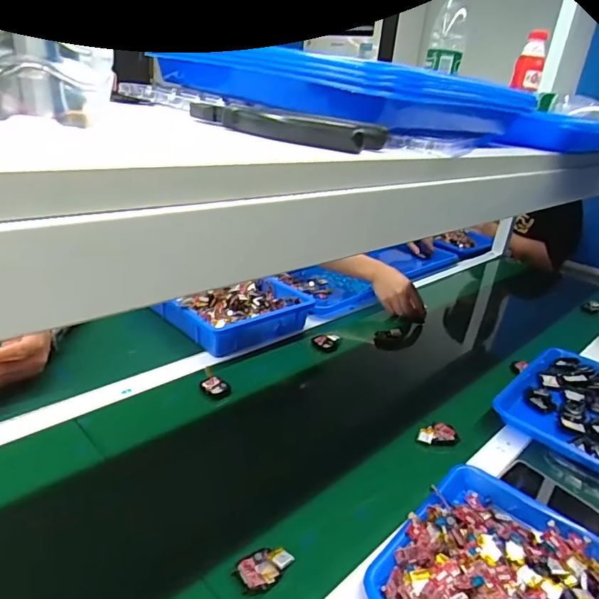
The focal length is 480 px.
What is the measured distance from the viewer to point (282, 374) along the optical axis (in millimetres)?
814

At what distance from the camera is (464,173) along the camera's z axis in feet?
1.154

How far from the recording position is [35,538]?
787 millimetres

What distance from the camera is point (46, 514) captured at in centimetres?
80.7

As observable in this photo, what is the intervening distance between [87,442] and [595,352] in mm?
1091

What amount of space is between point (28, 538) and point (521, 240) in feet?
5.992

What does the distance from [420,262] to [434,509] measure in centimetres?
102.5

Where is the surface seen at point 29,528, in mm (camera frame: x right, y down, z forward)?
(-444, 377, 782)

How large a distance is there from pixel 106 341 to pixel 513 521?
0.657 metres

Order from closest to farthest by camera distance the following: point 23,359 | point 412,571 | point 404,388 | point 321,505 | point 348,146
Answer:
1. point 348,146
2. point 412,571
3. point 321,505
4. point 23,359
5. point 404,388

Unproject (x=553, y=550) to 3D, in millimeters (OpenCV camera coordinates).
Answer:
(273, 270, 513)

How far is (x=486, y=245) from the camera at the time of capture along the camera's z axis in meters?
1.553

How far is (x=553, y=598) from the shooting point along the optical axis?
462 mm

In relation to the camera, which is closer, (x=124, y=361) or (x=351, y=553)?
(x=351, y=553)

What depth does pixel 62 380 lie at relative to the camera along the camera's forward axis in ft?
2.378

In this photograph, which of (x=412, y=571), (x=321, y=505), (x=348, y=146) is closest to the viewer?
(x=348, y=146)

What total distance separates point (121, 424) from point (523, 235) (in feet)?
5.560

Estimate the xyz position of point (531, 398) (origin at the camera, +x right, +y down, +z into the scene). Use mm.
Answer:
(381, 163, 781)

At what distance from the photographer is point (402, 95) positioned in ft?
1.032

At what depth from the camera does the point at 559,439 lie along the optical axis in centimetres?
67.2

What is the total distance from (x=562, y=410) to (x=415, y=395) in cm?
104.7

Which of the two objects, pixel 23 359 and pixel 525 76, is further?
pixel 525 76

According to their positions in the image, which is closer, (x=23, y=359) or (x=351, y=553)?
(x=351, y=553)
